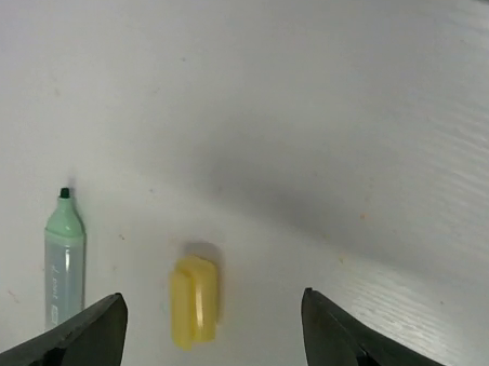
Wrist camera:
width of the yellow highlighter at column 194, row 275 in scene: 23 millimetres
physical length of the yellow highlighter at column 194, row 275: 44 millimetres
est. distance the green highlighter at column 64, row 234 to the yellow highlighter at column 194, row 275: 83 millimetres
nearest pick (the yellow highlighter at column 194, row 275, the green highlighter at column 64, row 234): the yellow highlighter
